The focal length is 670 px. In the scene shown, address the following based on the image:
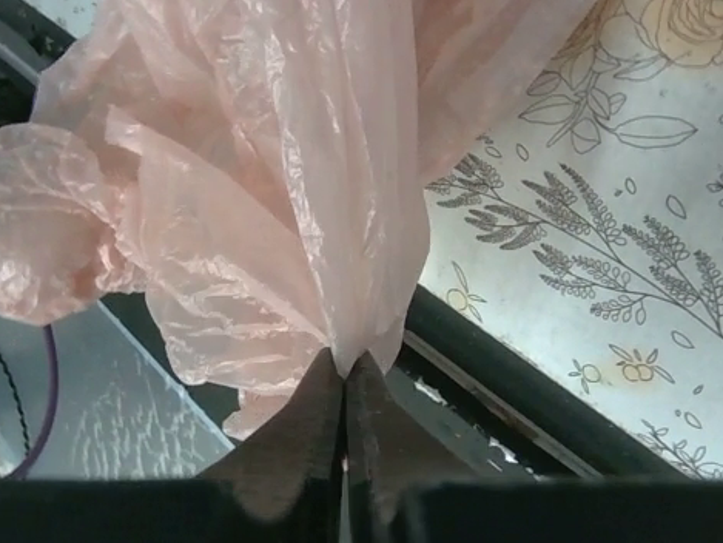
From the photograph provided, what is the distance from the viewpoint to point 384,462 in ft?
0.265

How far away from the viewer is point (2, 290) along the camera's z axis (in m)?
0.215

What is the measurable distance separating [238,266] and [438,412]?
0.398 feet

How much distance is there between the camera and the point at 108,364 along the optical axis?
18.28 inches

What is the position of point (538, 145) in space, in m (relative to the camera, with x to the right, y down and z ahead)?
(0.053, -0.037, 0.200)

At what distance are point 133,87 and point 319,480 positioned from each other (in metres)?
0.166

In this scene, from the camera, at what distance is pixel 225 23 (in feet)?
0.571

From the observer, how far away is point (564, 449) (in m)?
0.221

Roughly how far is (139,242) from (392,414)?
114 millimetres

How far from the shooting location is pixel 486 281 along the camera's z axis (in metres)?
0.225

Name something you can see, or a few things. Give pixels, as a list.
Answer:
- film [276, 128]

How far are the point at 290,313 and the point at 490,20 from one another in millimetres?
98

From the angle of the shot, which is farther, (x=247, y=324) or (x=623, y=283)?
(x=623, y=283)

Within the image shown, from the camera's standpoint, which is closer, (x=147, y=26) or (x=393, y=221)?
(x=393, y=221)

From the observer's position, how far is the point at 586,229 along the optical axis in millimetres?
196

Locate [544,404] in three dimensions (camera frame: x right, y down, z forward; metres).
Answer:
(0.061, 0.045, 0.223)

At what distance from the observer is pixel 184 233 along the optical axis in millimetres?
174

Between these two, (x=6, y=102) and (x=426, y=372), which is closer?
(x=426, y=372)
